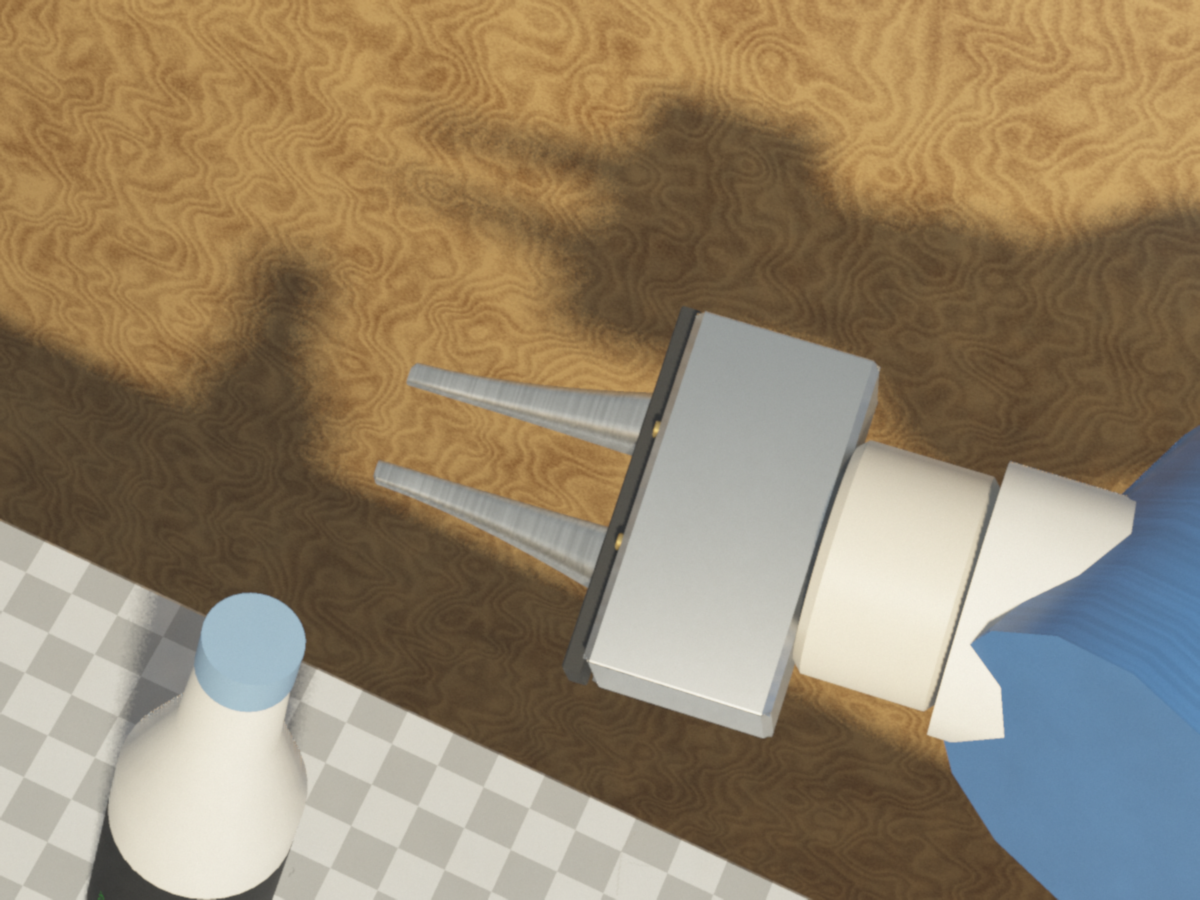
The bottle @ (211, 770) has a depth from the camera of 92.1 cm.
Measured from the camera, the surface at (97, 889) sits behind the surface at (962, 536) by 16.6 cm.
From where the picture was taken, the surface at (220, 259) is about 133.7 cm away.
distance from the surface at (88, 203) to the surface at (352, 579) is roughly 25.3 cm
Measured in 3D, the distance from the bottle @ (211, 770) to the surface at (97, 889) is 10.9 cm.
